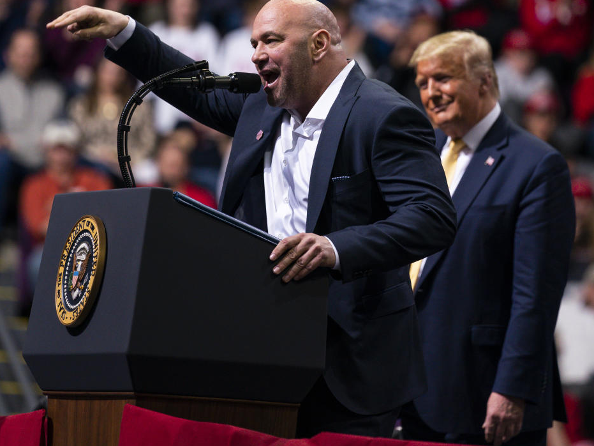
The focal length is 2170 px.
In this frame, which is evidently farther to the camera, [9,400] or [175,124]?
[175,124]

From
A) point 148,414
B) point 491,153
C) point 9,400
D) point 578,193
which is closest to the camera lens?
point 148,414

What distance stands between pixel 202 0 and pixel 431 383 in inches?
448

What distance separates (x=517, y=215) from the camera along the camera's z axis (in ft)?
21.5

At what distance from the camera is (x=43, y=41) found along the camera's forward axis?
51.7 feet

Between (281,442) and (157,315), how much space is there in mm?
350

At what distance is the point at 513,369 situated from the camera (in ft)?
20.3

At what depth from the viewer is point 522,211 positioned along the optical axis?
21.4 feet

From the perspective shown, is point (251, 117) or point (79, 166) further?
point (79, 166)

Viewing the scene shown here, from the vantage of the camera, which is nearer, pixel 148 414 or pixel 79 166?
pixel 148 414

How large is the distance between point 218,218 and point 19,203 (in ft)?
31.6

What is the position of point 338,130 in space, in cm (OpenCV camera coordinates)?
(10, -22, 515)

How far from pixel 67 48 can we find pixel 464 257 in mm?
9713

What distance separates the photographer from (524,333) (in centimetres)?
625

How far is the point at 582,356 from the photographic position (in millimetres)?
14146

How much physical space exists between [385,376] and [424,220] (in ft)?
1.38

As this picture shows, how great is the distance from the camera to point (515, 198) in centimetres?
653

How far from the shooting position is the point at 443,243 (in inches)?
193

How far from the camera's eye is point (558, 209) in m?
6.51

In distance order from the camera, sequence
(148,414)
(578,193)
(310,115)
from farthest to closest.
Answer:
(578,193), (310,115), (148,414)

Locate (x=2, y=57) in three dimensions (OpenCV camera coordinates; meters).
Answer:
(-2.06, -1.15, 15.17)

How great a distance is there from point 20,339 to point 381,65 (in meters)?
4.70

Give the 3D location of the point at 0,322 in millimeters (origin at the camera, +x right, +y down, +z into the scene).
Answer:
(-1682, 567, 12315)
